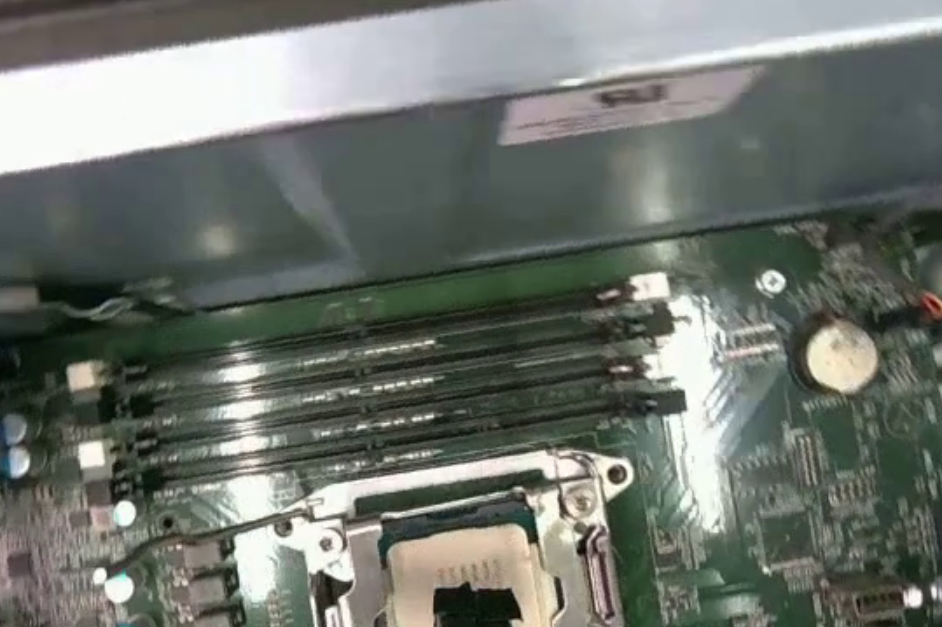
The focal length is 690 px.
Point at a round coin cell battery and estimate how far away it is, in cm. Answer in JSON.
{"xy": [831, 350], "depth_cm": 19.1}
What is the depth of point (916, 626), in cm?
19.6
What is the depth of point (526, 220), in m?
0.150
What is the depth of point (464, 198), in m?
0.121
